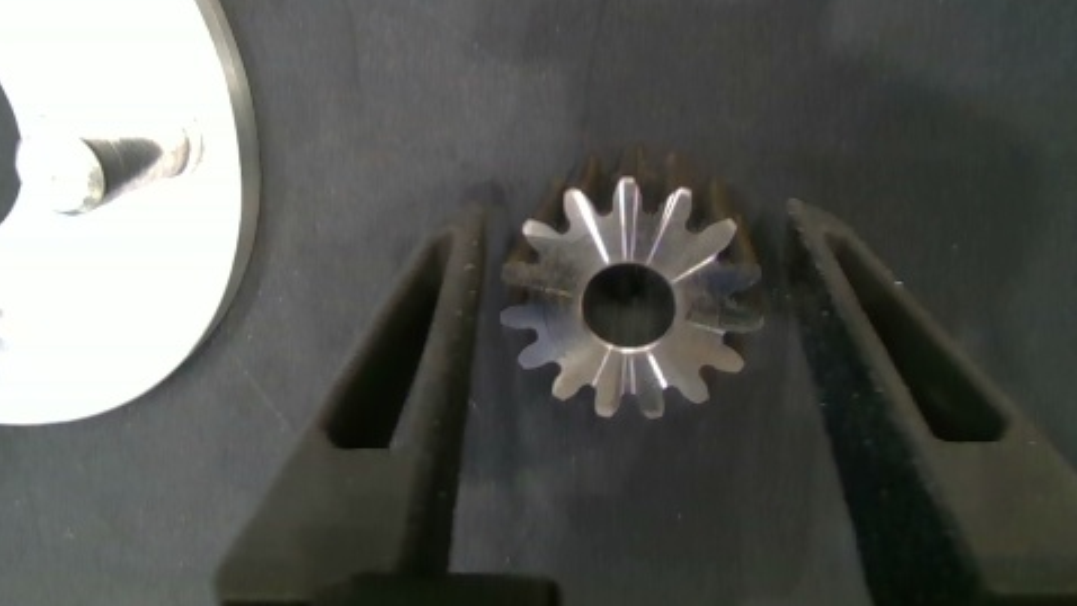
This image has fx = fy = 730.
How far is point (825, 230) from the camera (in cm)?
11.3
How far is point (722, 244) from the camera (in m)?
0.114
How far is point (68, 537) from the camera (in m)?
0.187
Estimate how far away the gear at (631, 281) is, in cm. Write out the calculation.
Physical size: about 3.7 cm
Edge pixels: (626, 396), (636, 180)
Size in the image = sqrt((636 - 626)^2 + (396 - 180)^2) = 216 px
Depth = focal length * physical size / size in the image = 730 * 3.7 / 216 = 12.5 cm
